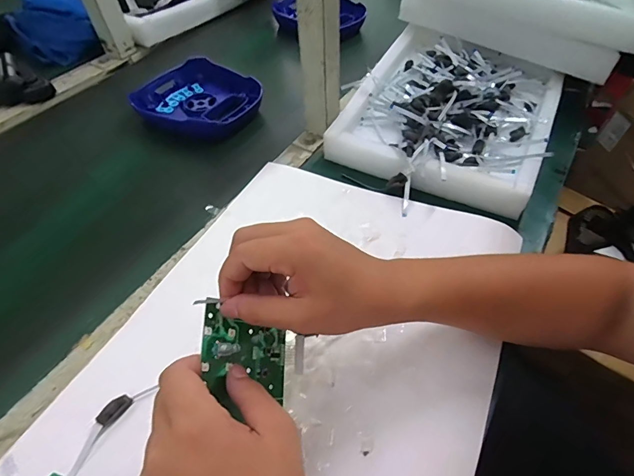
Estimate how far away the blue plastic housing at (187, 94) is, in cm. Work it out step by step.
Edge pixels: (147, 83), (253, 118)
True span ≈ 18.1 cm
Span in pixels = √((253 − 147)² + (118 − 83)²) = 112 px
Focal length ≈ 400 px
Depth = focal length × true span / span in pixels = 400 × 18.1 / 112 = 64.6 cm
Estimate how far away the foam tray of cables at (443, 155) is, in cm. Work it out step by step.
Edge pixels: (355, 92), (547, 155)
True span ≈ 30.7 cm
Span in pixels = √((547 − 355)² + (155 − 92)²) = 202 px
Depth = focal length × true span / span in pixels = 400 × 30.7 / 202 = 60.8 cm
